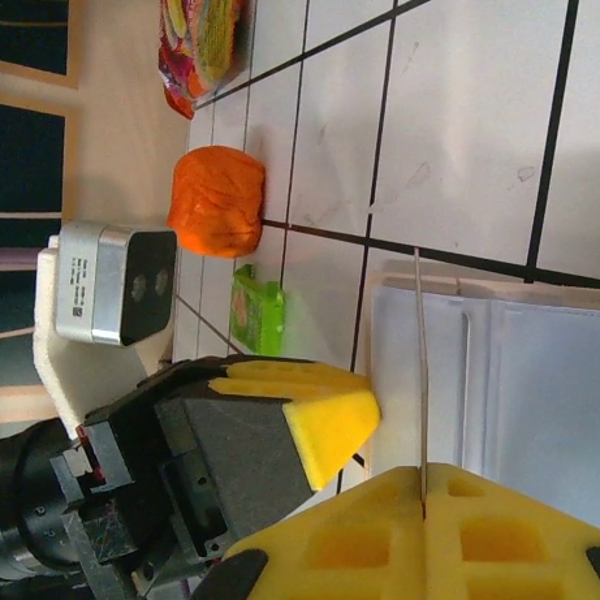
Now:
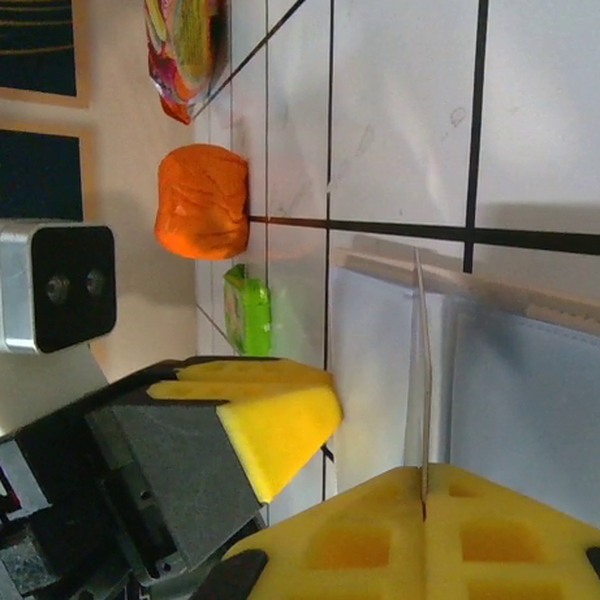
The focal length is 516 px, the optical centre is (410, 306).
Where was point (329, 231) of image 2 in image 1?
[368, 248]
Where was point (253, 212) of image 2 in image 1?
[268, 217]
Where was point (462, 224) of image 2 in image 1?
[523, 263]
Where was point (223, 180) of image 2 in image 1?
[242, 183]
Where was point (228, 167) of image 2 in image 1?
[247, 171]
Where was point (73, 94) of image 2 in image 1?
[63, 73]
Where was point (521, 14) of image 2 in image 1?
[596, 105]
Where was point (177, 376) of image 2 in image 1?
[227, 373]
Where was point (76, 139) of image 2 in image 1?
[61, 119]
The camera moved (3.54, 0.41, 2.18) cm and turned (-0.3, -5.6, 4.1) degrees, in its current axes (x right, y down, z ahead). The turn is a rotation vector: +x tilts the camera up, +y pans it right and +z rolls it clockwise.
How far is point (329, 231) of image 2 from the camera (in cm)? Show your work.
Match in image 1: (368, 248)
Lens distortion: small
Corrected for the turn = (368, 248) rotated by (0.3, 5.6, -4.1) degrees = (414, 247)
Disparity in x = 414 - 329 = 85 px
Pixels from centre = 414 - 410 = 4 px
Depth = (focal length · move right - pixels from centre · move ahead) / disparity = (516 · 3.54 - 4 · 2.18) / 85 = (1826.64 - 8.72) / 85 = 1817.92 / 85 = 21.4 cm
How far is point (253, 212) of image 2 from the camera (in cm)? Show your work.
Match in image 1: (268, 217)
Lens distortion: small
Corrected for the turn = (268, 217) rotated by (0.3, 5.6, -4.1) degrees = (315, 225)
Disparity in x = 315 - 253 = 62 px
Pixels from centre = 315 - 410 = -95 px
Depth = (focal length · move right - pixels from centre · move ahead) / disparity = (516 · 3.54 - (-95) · 2.18) / 62 = (1826.64 - (-207.1)) / 62 = 2033.74 / 62 = 32.8 cm
